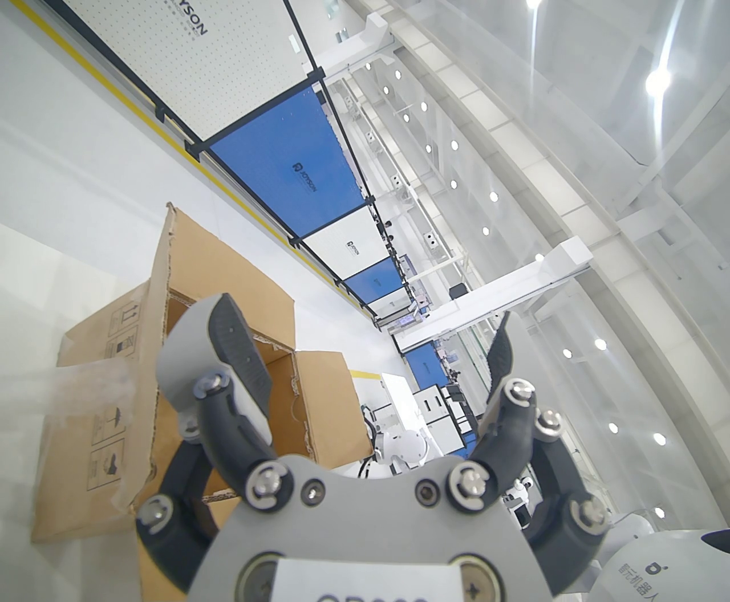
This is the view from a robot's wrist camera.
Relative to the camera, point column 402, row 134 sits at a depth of 323.6 inches.
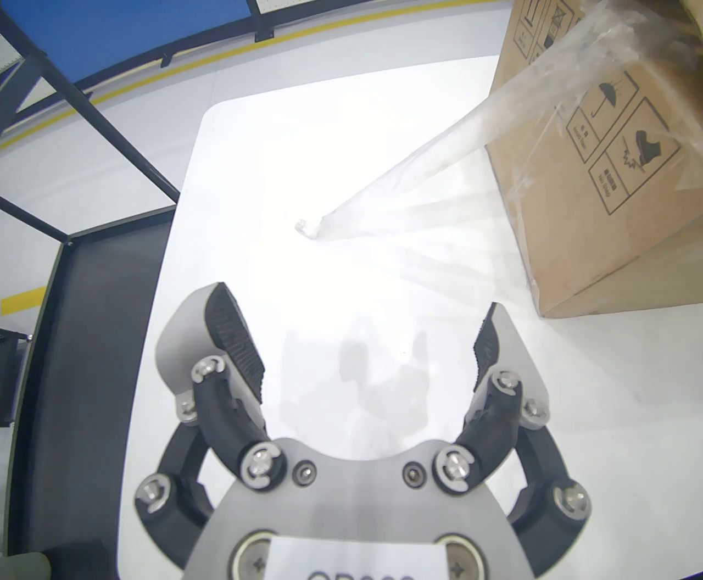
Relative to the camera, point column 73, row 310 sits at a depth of 21.3 inches.
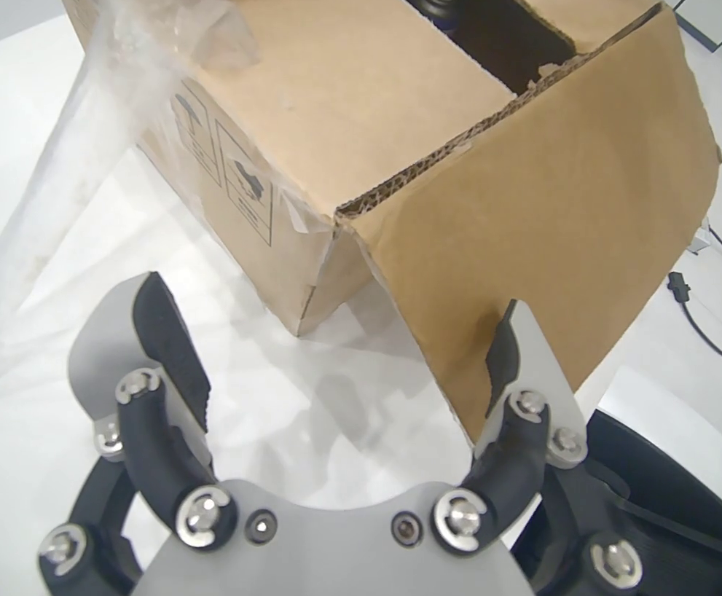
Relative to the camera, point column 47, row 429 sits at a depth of 7.7 inches.
